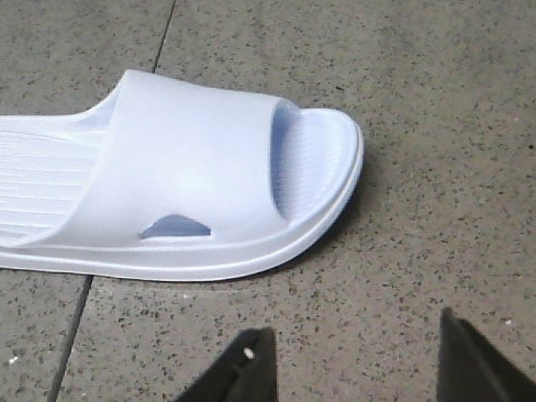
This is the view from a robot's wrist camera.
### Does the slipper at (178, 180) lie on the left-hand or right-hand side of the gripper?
Left!

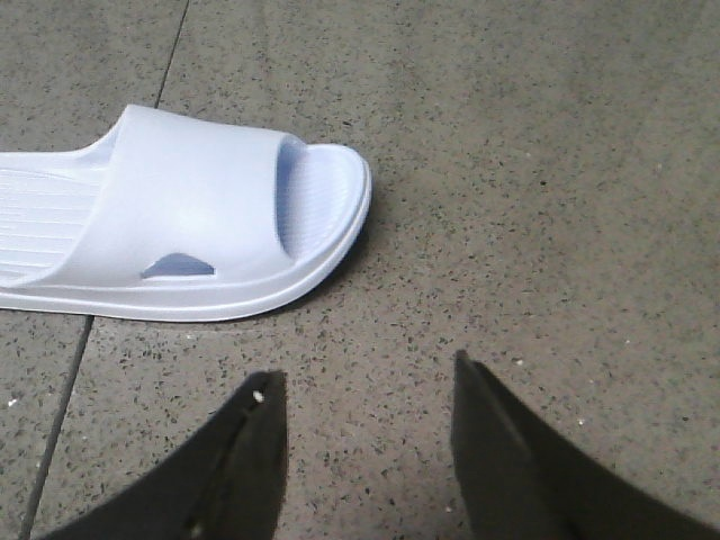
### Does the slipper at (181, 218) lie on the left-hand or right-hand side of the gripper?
Left!

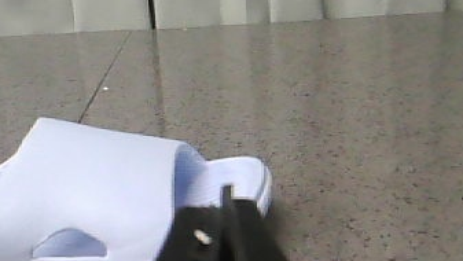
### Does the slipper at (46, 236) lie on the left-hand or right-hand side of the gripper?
Left!

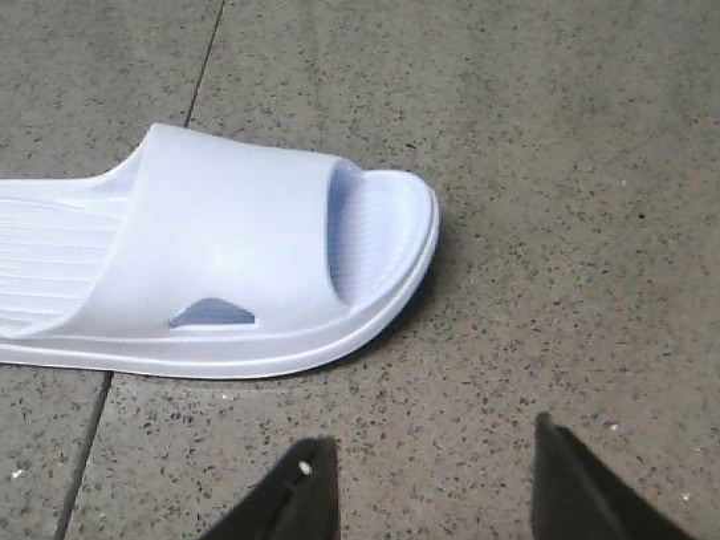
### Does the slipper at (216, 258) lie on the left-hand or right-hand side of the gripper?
Left!

